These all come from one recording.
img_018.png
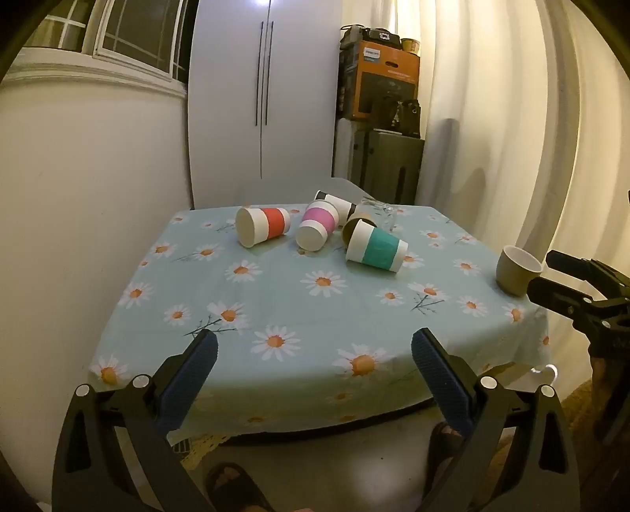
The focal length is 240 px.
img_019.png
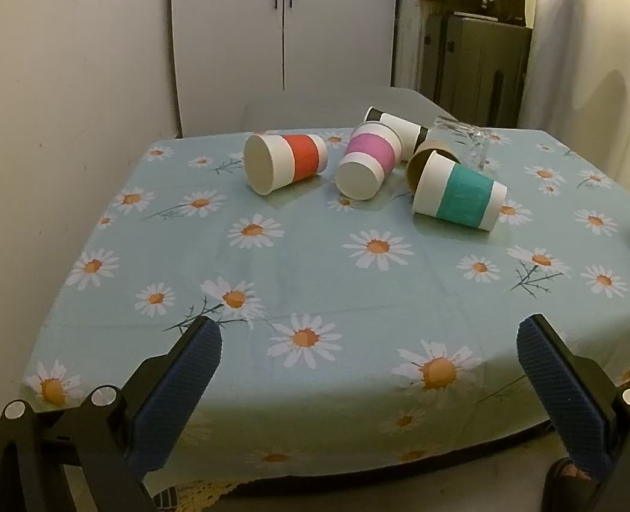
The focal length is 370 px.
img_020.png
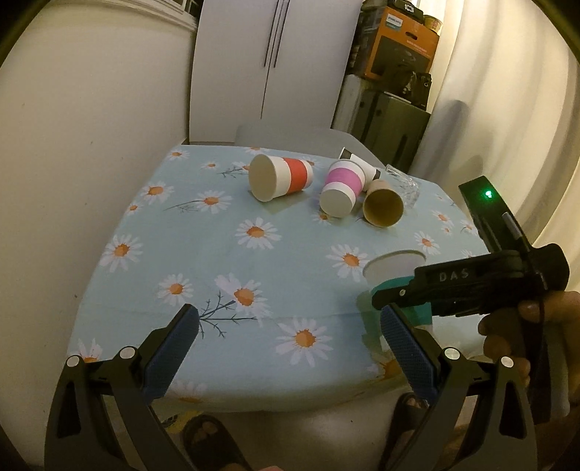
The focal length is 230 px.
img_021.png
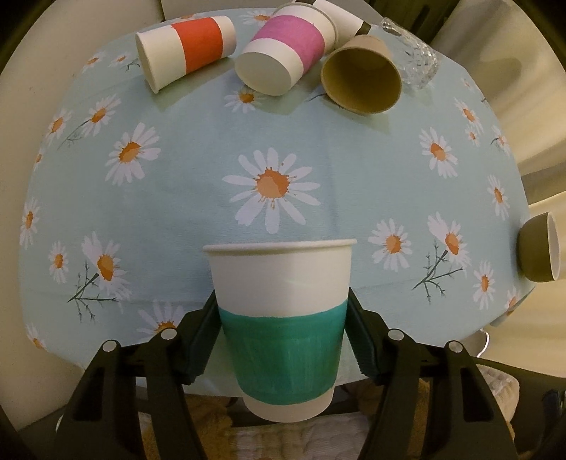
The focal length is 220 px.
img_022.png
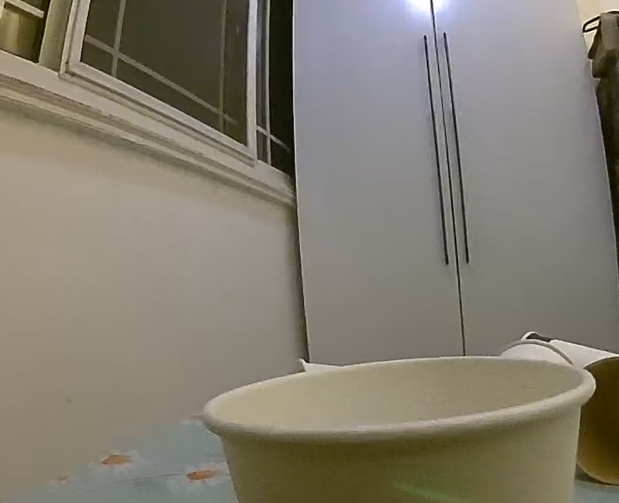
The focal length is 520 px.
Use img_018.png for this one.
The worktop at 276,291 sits fourteen inches from the camera.
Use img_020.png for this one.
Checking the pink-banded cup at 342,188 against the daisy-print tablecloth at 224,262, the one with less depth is the daisy-print tablecloth.
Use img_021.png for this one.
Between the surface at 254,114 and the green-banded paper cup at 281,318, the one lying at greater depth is the surface at 254,114.
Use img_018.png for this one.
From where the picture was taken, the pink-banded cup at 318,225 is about seventeen inches away.
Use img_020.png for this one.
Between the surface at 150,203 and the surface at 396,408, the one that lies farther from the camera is the surface at 396,408.
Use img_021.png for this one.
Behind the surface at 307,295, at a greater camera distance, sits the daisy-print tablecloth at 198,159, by three inches.
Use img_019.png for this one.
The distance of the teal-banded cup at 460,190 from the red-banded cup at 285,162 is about eight inches.
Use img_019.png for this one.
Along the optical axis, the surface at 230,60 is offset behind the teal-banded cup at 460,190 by forty-three inches.
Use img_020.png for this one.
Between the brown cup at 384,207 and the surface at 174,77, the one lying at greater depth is the surface at 174,77.
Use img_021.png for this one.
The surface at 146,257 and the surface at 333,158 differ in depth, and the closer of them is the surface at 146,257.
